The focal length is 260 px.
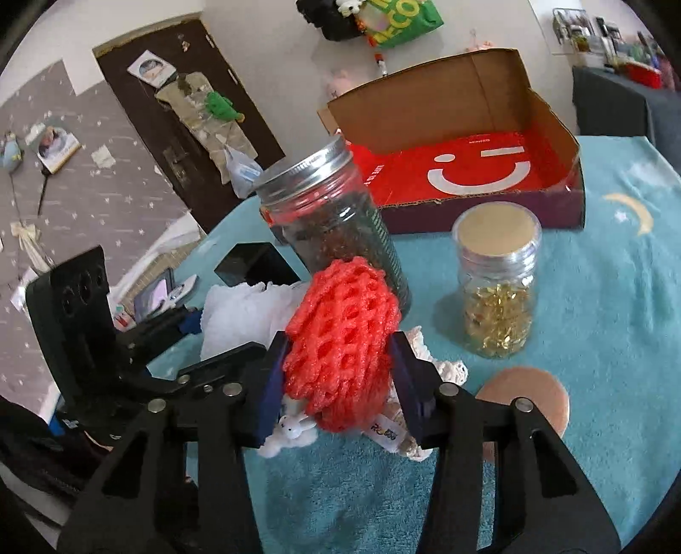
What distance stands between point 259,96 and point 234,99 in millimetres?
172

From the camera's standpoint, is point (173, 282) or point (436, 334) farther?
point (173, 282)

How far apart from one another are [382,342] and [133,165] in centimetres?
142.5

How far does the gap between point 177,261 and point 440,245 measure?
1.292 m

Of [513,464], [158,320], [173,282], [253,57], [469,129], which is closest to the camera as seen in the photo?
[513,464]

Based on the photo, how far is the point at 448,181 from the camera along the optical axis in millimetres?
279

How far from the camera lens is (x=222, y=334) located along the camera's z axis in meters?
0.141

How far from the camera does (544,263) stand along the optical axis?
147 mm

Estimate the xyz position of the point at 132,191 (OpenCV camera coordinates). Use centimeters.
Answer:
(-99.5, -38.9, 93.4)

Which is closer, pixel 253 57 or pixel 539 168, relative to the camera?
pixel 539 168

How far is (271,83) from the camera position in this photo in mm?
1320

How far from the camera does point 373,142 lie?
45.0cm

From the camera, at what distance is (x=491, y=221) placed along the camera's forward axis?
0.096 m

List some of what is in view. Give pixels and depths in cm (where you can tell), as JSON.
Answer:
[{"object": "red floor", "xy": [490, 171], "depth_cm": 25.8}, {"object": "red foam net", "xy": [341, 337]}, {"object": "white puff", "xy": [243, 315], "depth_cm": 14.3}]

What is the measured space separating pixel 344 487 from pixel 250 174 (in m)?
1.499

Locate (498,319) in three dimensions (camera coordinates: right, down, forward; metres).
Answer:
(0.076, 0.023, 0.107)

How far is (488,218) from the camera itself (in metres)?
0.098

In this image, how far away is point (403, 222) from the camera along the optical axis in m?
0.234
